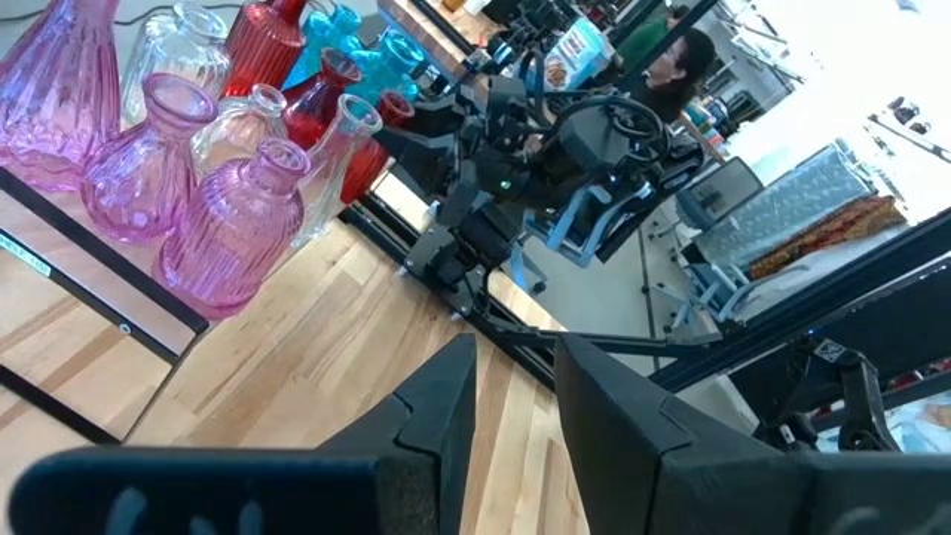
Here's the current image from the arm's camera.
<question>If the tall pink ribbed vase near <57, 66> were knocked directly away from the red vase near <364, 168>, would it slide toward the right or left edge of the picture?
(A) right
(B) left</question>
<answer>B</answer>
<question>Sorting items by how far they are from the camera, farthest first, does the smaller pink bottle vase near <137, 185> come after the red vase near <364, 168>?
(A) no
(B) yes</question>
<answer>B</answer>
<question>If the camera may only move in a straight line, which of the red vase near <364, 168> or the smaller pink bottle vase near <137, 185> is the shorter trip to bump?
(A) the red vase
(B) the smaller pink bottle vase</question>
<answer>B</answer>
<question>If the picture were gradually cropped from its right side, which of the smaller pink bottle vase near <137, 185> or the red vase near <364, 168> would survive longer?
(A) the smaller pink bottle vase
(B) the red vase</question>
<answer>A</answer>
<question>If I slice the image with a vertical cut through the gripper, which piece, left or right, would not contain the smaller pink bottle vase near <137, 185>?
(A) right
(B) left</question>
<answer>A</answer>
